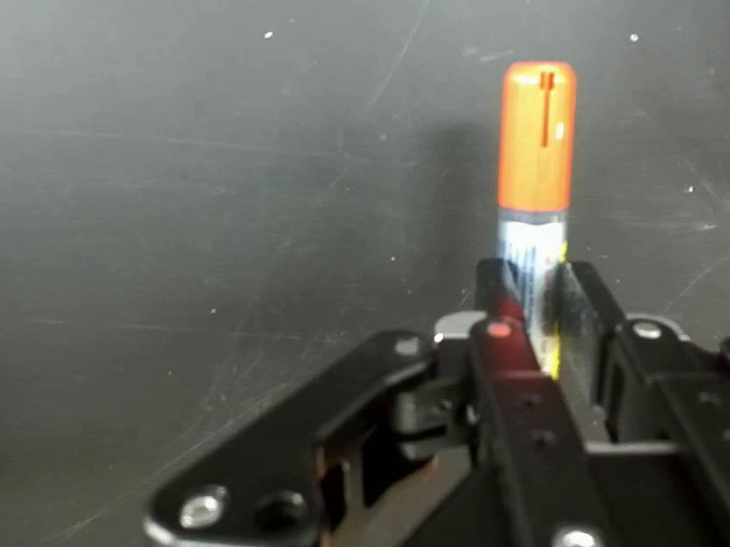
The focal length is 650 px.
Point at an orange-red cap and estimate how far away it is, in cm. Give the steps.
Position in the image: (539, 87)
Edges: (533, 210), (540, 61)
Size in the image = √((540 - 533)² + (210 - 61)²) = 149 px
Physical size ≈ 3.7 cm
Distance from the camera = focal length · physical size / size in the image = 650 · 3.7 / 149 = 16.1 cm
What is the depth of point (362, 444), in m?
0.105
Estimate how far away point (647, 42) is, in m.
0.221
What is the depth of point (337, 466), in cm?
9.9
